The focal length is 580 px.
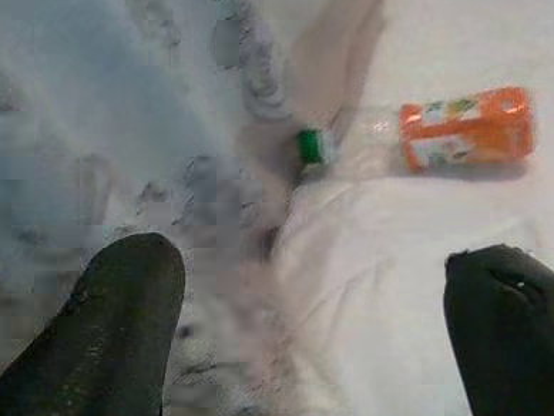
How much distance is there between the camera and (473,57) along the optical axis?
600mm

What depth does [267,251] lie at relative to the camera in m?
0.408

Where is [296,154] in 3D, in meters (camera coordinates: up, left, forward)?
(0.042, -0.015, 0.463)

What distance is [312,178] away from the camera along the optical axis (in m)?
0.472

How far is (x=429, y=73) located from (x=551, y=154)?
0.551 feet

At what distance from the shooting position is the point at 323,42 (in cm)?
55.6

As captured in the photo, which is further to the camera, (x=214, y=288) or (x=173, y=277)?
(x=214, y=288)

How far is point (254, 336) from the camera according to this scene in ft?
0.935

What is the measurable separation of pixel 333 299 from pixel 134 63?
0.198 m

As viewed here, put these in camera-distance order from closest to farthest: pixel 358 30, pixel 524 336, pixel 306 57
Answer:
pixel 524 336, pixel 306 57, pixel 358 30

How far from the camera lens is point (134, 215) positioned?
0.231 metres

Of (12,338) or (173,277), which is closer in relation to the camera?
(173,277)

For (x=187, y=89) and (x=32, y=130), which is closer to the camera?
(x=32, y=130)

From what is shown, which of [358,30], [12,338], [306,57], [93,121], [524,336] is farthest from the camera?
[358,30]

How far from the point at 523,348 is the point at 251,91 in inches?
12.42

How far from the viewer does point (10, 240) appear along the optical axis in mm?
169

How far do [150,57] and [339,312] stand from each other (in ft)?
0.636

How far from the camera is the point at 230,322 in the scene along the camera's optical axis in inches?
10.36

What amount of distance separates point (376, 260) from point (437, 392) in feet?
0.329

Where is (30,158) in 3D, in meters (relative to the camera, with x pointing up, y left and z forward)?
(0.015, 0.078, 0.181)

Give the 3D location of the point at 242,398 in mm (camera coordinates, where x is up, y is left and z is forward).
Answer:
(-83, 15, 247)

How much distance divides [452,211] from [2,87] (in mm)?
322

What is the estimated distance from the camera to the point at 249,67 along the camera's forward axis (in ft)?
1.194
